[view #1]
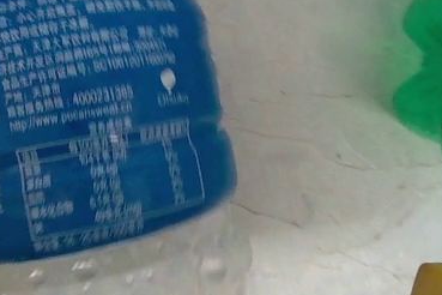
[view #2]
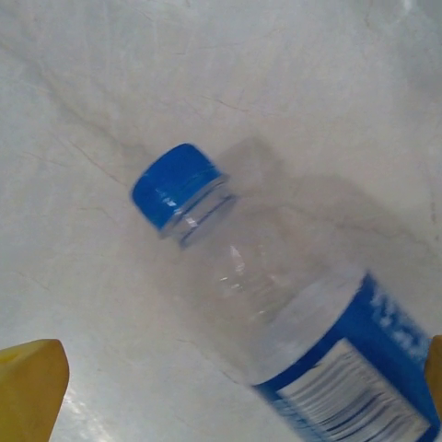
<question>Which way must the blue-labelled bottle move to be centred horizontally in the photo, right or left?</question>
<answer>left</answer>
